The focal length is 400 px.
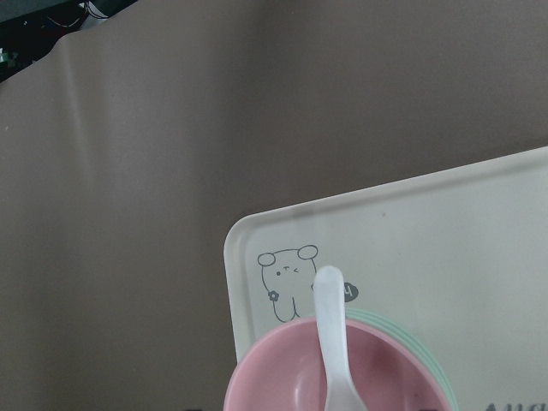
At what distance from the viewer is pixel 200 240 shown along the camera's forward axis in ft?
1.317

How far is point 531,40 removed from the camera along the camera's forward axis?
0.940ft

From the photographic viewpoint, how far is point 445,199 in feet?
0.988

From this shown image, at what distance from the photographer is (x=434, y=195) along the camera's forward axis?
30.5 cm

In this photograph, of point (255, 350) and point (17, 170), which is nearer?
point (255, 350)

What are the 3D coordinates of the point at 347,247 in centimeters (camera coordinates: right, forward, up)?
(6.0, 33.2, -3.7)

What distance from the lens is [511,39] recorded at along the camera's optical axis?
11.50 inches

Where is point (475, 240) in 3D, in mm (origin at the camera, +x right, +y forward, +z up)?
(147, 290, -26)

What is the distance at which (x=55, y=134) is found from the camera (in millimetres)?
521

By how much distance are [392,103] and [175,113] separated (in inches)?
9.07

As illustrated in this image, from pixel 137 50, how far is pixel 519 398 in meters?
0.496

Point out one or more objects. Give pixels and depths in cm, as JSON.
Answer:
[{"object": "spoon", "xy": [334, 342], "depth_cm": 26.3}, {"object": "pink bowl", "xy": [274, 377], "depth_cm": 27.2}]

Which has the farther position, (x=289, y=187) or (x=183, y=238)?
(x=183, y=238)

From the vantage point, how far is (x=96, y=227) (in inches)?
18.53

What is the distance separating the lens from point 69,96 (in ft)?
1.687

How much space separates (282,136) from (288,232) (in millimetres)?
90

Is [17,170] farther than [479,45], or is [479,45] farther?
[17,170]

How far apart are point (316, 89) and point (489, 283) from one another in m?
0.213
